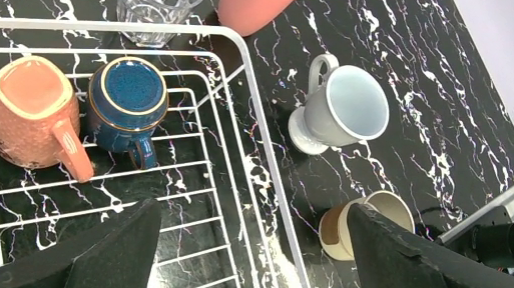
The image puts the white dish rack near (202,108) at a depth of 17 inches.
The gripper's remaining advance to be level with the blue cup near (127,90) is 6 inches.
Right now, the pale mug near (328,113) is 11 inches from the gripper tips.
The separation between the fingertips and the beige cup near (388,203) measures 13 inches.
The side of the gripper that the blue cup near (127,90) is on is the left.
